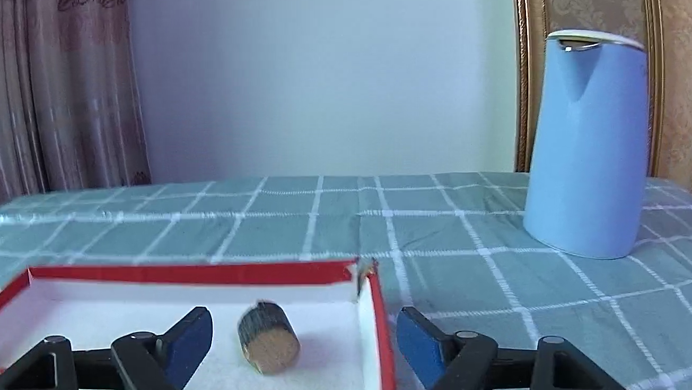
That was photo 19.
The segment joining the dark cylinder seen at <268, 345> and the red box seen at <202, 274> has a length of 0.104 metres.
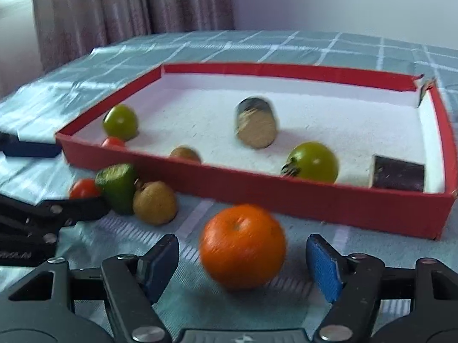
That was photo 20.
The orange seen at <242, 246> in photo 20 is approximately 0.038 metres in width.
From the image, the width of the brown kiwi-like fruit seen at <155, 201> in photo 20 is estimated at 0.029 metres.
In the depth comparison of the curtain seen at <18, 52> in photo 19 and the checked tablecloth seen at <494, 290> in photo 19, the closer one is the checked tablecloth.
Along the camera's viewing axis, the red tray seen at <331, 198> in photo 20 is 0.171 metres out.
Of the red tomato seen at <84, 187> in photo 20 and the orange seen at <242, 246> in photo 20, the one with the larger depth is the red tomato.
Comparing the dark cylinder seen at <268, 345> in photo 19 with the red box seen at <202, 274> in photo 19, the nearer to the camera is the dark cylinder.
